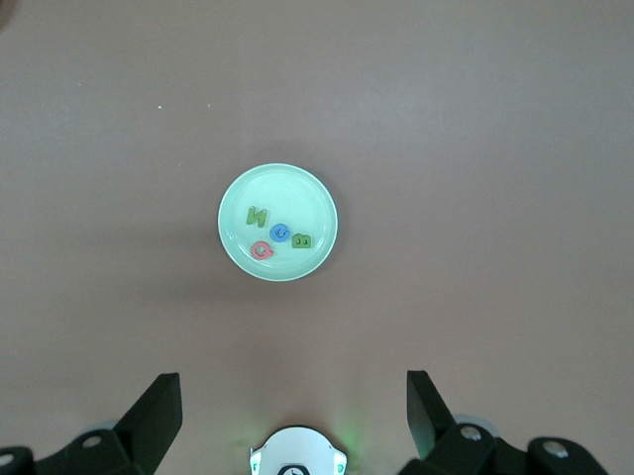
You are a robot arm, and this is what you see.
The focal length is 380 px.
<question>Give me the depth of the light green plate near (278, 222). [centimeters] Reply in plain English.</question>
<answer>Measured from the camera, the light green plate near (278, 222) is 65.9cm away.</answer>
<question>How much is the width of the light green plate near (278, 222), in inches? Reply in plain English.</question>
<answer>Width-wise, the light green plate near (278, 222) comes in at 7.8in.</answer>
